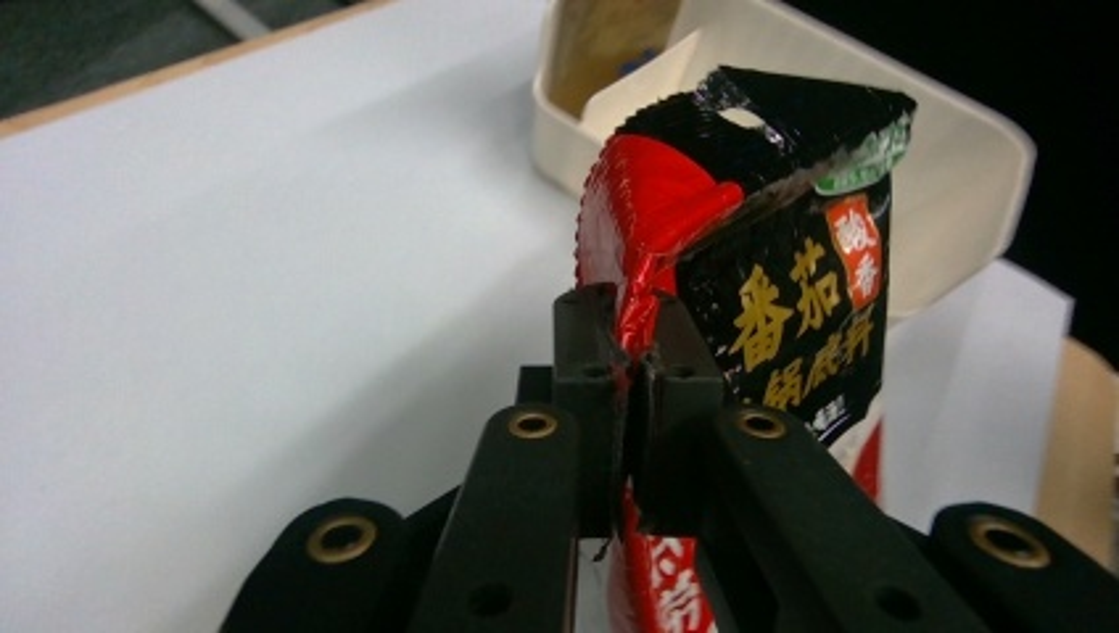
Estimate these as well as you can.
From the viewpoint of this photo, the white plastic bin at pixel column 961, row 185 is 304 millimetres away.
